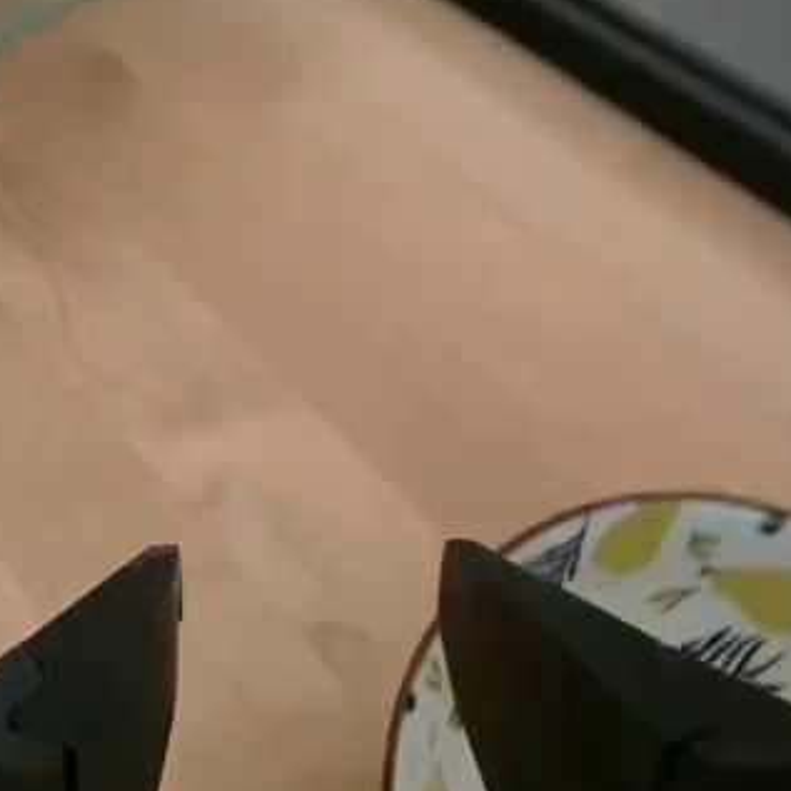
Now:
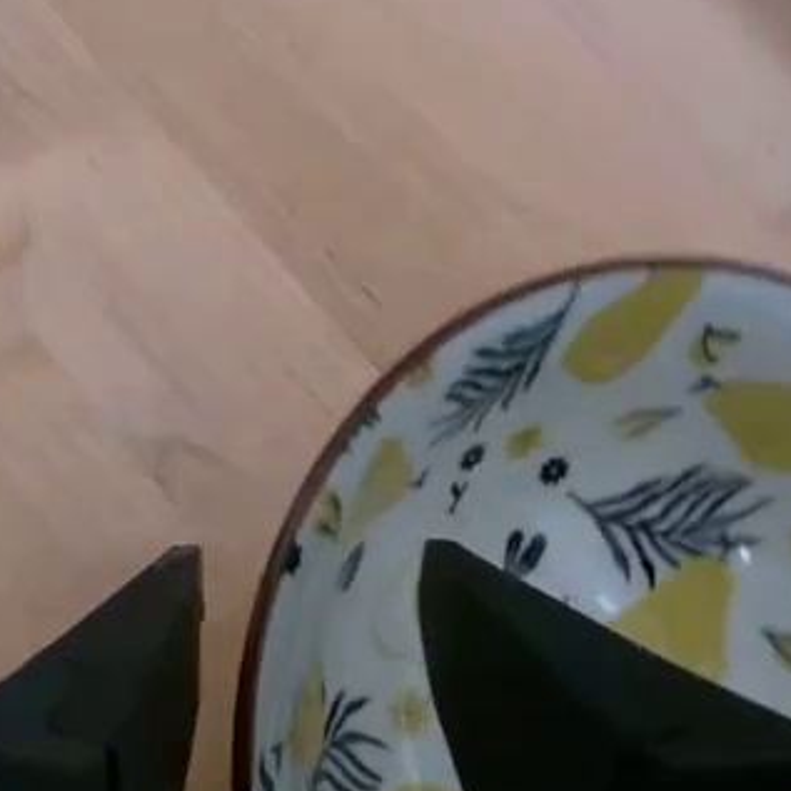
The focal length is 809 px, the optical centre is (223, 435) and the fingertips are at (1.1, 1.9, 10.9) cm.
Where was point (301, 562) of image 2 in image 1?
[417, 706]
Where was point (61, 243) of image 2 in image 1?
[244, 489]
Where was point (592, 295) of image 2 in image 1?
[600, 521]
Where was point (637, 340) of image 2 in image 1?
[645, 546]
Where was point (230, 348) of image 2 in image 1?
[366, 556]
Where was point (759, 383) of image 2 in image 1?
[746, 568]
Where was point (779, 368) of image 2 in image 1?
[757, 558]
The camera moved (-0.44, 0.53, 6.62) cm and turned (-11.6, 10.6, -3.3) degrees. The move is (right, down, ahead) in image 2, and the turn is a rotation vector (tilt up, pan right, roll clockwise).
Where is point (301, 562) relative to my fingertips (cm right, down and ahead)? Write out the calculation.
Match in image 1: (417, 706)
Lens distortion: small
With the camera's turn undone = (417, 706) rotated by (11.6, -10.6, 3.3) degrees = (248, 534)
Disparity in x = 248 − 301 = -53 px
Pixels from centre = 248 − 223 = 25 px
Depth = (focal length × move right − pixels from centre × move ahead) / disparity = (809 × (-0.44) − 25 × 6.62) / (-53) = (-355.96 − 165.5) / (-53) = -521.46 / (-53) = 9.8 cm
Right of the camera = (x − centre x) × depth / focal length = (301 − 223) × 9.8 / 809 = 0.9 cm
Down from the camera = (y − centre y) × depth / focal length = (562 − 435) × 9.8 / 809 = 1.5 cm
Offset = (right, down, depth) − fingertips = (0.9, 1.5, 9.8) − (1.1, 1.9, 10.9) = (-0.2, -0.4, -1.1) cm
If I closed now, would that point be between the fingertips? yes
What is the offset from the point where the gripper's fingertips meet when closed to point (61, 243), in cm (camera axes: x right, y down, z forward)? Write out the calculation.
Match in image 1: (244, 489)
Lens distortion: small
With the camera's turn undone = (244, 489) rotated by (11.6, -10.6, 3.3) degrees = (94, 320)
Disparity in y = 320 − 243 = 77 px
Pixels from centre = 320 − 435 = -115 px
Depth = (focal length × move down − pixels from centre × move ahead) / disparity = (809 × 0.53 − (-115) × 6.62) / 77 = (428.77 − (-761.3)) / 77 = 1190.07 / 77 = 15.5 cm
Right of the camera = (x − centre x) × depth / focal length = (61 − 223) × 15.5 / 809 = -3.1 cm
Down from the camera = (y − centre y) × depth / focal length = (243 − 435) × 15.5 / 809 = -3.7 cm
Offset = (right, down, depth) − fingertips = (-3.1, -3.7, 15.5) − (1.1, 1.9, 10.9) = (-4.2, -5.6, 4.6) cm
If I closed now, would that point be between the fingertips? no
